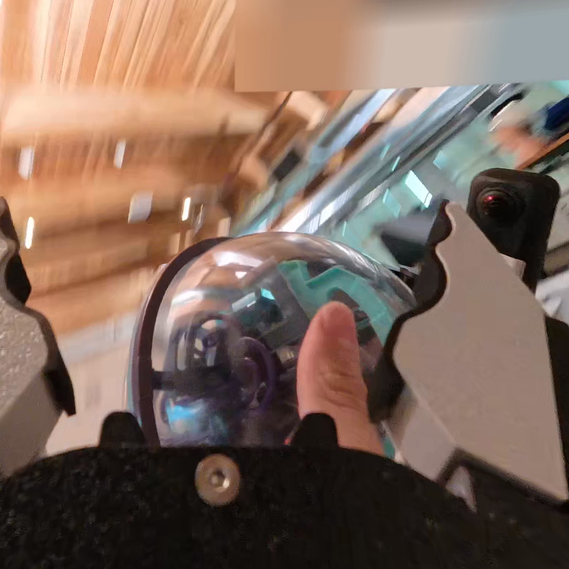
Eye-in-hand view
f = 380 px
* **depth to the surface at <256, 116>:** 3700mm
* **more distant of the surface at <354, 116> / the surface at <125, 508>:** the surface at <354, 116>
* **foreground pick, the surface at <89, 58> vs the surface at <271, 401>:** the surface at <271, 401>
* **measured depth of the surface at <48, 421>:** 67mm
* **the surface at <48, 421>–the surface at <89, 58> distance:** 3153mm
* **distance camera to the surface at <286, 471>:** 57mm
